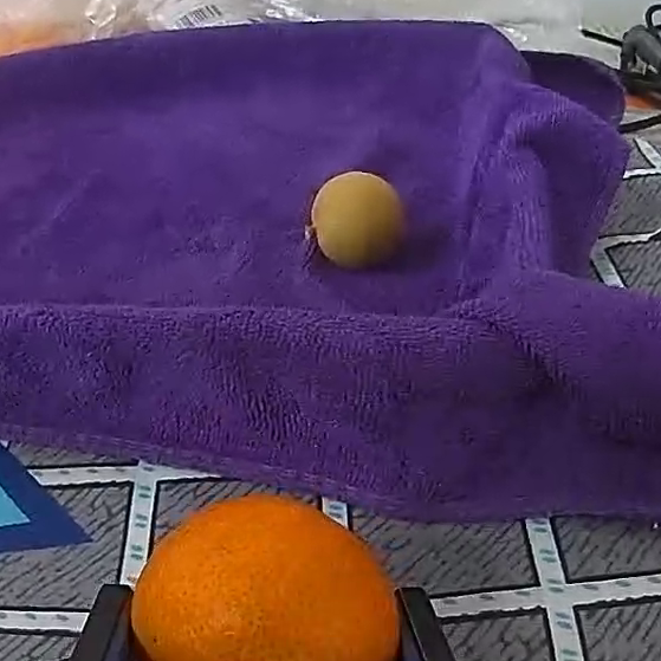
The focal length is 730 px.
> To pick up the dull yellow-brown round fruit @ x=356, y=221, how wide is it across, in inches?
1.0
